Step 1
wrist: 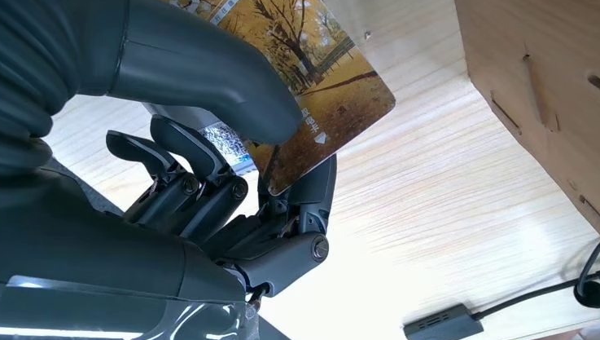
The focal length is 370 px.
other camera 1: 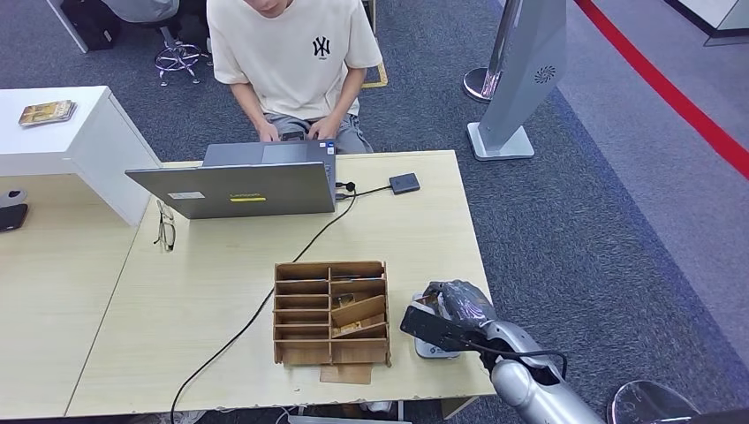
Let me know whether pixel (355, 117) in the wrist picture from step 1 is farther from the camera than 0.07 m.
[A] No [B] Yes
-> B
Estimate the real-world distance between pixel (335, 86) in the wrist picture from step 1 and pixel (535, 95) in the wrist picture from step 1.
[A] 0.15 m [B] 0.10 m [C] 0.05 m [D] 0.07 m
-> D
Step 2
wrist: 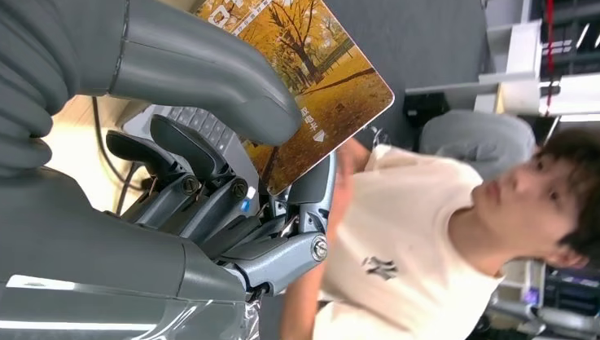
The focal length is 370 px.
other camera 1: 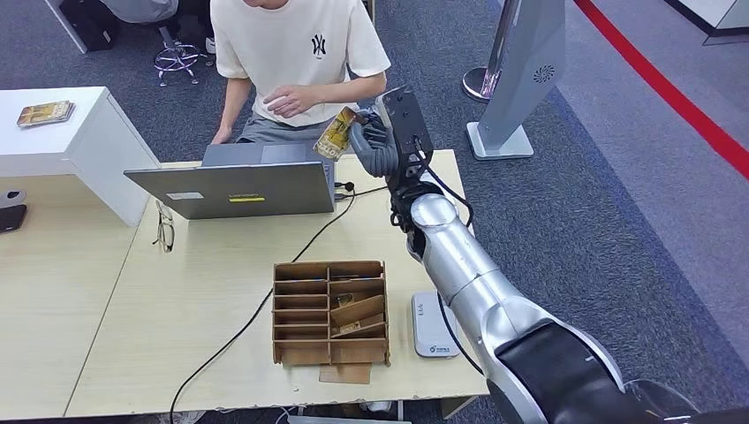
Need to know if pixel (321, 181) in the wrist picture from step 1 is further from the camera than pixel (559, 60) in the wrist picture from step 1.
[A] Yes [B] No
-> A
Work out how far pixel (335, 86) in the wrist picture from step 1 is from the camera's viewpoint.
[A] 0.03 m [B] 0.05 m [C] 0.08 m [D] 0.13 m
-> D
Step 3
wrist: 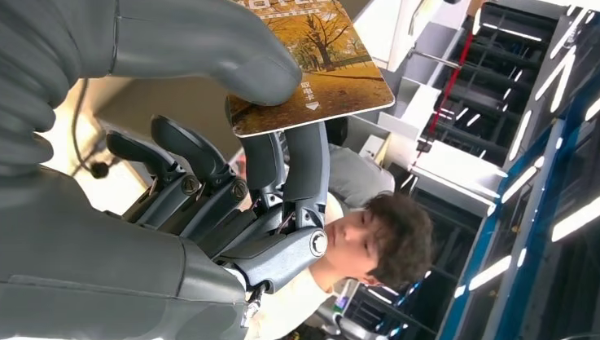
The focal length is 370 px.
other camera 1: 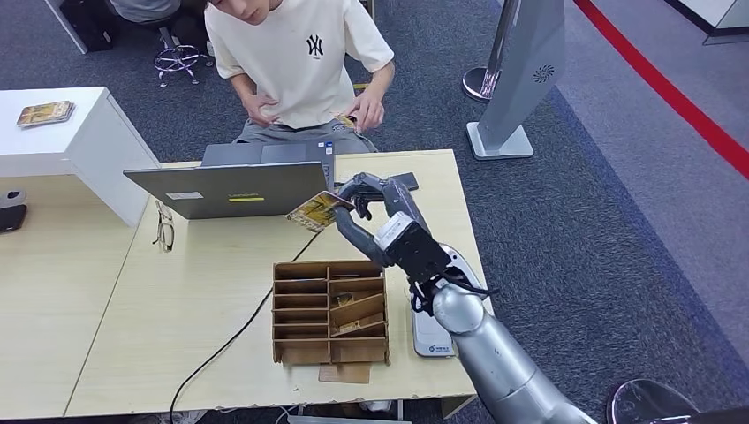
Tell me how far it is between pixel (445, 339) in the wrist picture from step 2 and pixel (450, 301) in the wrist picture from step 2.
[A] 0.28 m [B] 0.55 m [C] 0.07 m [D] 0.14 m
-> C
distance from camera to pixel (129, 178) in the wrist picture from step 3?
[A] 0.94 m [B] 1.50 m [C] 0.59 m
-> C
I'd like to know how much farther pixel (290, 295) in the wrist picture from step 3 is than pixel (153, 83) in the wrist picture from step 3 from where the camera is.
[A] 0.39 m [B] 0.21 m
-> A
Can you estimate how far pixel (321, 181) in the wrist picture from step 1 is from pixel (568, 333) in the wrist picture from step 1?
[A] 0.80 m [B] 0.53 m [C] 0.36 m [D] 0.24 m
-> B
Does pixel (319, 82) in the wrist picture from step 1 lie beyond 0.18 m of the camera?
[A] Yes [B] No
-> B
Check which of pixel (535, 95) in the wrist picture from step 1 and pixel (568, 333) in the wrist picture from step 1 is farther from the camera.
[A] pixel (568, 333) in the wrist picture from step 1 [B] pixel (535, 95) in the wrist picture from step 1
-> A
